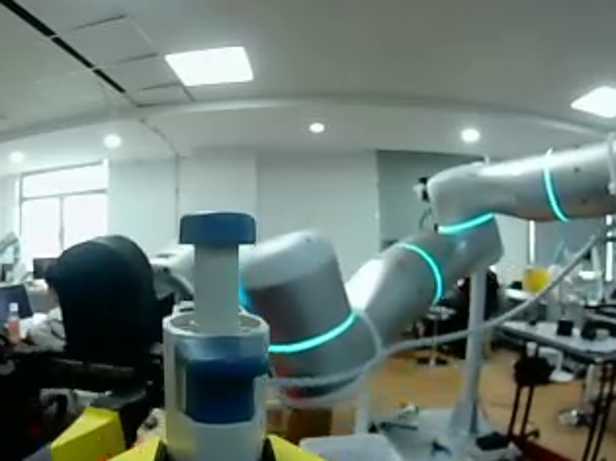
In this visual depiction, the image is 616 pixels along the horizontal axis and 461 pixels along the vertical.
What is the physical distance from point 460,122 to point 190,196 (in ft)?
11.297

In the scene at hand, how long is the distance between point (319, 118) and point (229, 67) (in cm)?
139.7

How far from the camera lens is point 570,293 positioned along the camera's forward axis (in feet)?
11.861

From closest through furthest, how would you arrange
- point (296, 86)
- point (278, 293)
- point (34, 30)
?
point (278, 293) < point (34, 30) < point (296, 86)

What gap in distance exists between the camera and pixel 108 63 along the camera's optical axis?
2.729m

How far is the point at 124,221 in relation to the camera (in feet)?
17.005

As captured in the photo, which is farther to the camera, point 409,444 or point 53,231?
point 53,231

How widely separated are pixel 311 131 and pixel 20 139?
129.03 inches

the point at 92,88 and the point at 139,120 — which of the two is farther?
the point at 139,120

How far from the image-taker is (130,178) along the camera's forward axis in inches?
206.16

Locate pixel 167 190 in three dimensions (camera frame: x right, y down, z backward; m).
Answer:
(-1.831, -0.555, -5.252)

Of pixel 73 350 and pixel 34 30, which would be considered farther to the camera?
pixel 34 30

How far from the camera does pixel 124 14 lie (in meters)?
2.132

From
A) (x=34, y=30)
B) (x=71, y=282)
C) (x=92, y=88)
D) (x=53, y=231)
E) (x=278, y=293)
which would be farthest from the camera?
(x=53, y=231)

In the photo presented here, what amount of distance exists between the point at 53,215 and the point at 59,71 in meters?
3.165

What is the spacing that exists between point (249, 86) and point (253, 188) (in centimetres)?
191.8

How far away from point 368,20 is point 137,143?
3.291m

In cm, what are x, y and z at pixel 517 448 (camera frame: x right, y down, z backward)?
(127.2, 114.8, -192.2)

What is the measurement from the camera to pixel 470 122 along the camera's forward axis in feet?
13.606

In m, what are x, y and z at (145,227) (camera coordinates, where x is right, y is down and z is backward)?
(-2.121, -0.065, -5.185)

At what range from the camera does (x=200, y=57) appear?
9.272 ft

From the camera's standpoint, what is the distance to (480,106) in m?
3.887

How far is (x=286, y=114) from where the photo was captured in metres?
4.068
